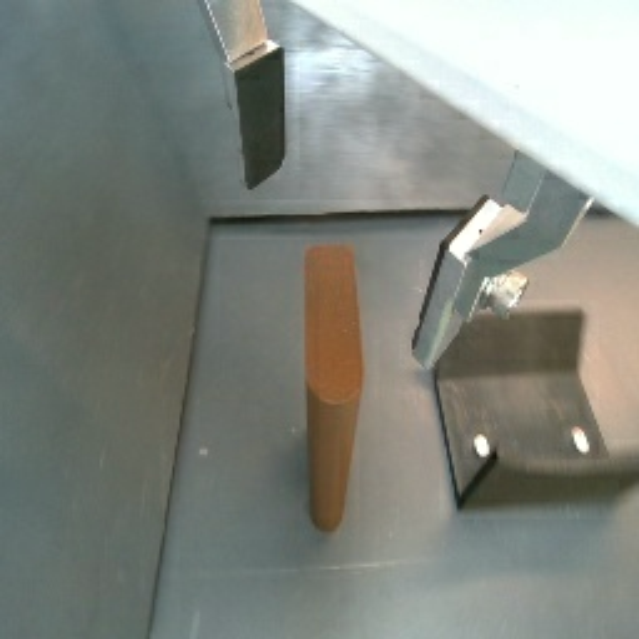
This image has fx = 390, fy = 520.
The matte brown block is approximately 0.02 meters in width.
